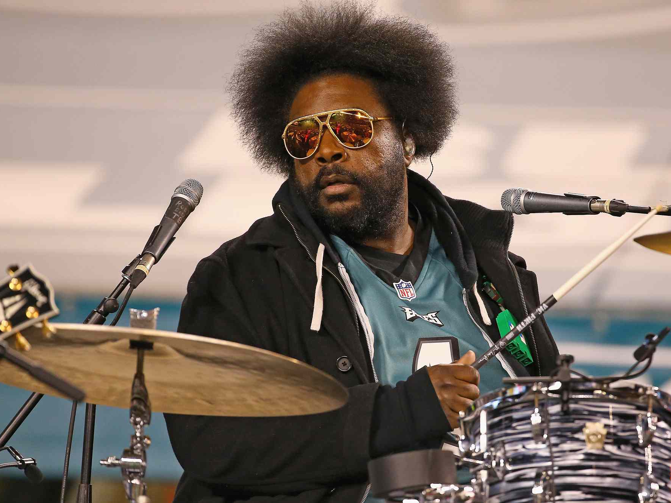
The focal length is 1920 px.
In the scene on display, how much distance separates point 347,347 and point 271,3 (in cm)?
330

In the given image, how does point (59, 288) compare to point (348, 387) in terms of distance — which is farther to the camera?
point (59, 288)

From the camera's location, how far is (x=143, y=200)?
775cm

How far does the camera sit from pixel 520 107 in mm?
8103

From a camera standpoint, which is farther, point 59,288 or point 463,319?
point 59,288

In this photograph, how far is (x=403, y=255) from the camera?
6.06m

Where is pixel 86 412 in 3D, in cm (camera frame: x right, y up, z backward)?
(-62, -40, -475)

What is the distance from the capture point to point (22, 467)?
16.3ft

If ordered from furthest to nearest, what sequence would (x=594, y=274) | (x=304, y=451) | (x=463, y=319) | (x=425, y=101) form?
(x=594, y=274) > (x=425, y=101) > (x=463, y=319) > (x=304, y=451)

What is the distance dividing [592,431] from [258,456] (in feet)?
4.48

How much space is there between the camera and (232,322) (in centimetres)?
508

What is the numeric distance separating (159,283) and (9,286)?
15.2 ft

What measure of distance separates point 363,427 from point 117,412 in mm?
3073

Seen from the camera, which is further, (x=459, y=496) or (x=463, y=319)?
(x=463, y=319)

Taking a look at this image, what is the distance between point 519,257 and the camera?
6.27 metres

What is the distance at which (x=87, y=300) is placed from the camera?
296 inches

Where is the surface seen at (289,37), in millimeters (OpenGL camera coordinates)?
(-156, 727, -6490)

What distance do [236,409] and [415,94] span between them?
9.24ft

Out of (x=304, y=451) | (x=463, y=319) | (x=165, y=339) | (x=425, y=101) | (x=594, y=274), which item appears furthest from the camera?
(x=594, y=274)

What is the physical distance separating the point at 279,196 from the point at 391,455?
8.41 feet

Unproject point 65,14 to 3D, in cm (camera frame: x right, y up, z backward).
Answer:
(-111, 98, -790)

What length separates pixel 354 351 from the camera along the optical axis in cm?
498

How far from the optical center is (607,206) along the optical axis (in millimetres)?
4909
